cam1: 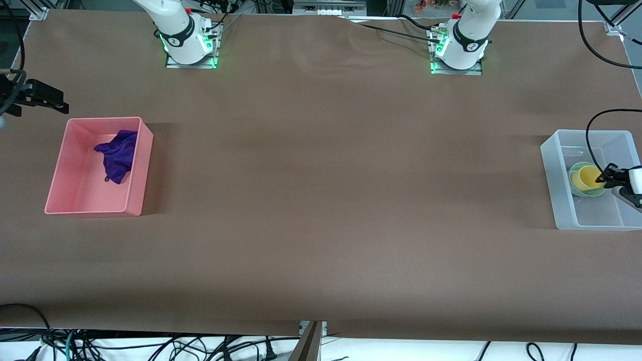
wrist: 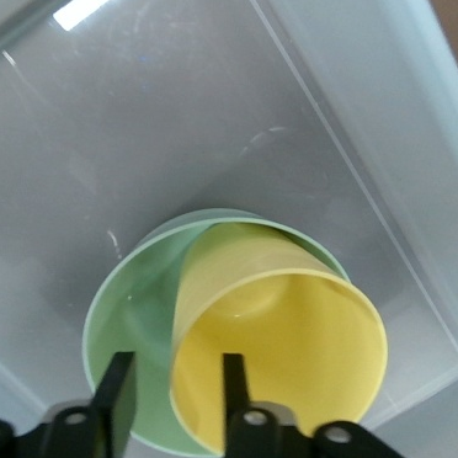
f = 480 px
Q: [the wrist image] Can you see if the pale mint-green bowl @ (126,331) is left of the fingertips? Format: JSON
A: {"answer": true}
